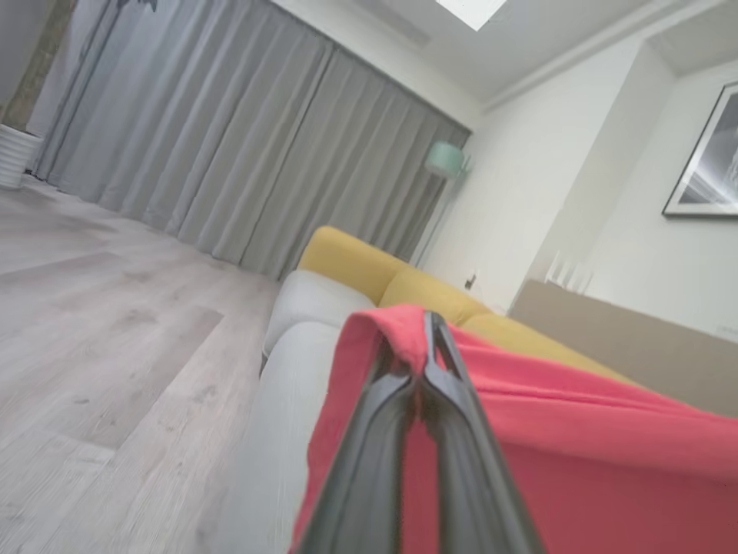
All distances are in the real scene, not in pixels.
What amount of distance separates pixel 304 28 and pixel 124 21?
1316 millimetres

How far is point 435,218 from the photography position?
11.297ft

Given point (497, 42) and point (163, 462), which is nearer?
point (163, 462)

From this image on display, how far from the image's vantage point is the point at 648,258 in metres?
1.445

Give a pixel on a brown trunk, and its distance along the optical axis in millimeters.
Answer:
(38, 69), 2384 millimeters

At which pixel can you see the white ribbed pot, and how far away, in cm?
[5,158], 233.1 cm

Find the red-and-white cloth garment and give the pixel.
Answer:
[614, 461]

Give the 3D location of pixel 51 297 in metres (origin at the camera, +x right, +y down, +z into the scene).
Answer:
(-1.147, 0.075, 1.465)

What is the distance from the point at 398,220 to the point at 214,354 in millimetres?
2338

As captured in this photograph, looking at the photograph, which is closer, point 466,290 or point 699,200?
point 699,200

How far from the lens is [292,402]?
787mm

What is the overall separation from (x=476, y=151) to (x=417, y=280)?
5.309 ft

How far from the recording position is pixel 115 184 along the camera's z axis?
313.8 cm

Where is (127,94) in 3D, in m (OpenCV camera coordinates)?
(-1.824, -1.389, 3.081)

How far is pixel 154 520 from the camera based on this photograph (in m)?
0.778

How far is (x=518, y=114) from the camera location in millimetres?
2714

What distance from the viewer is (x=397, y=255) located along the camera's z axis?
11.881 feet

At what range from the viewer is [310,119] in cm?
333.2

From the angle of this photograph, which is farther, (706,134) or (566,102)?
(566,102)

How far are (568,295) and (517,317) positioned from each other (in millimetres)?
294
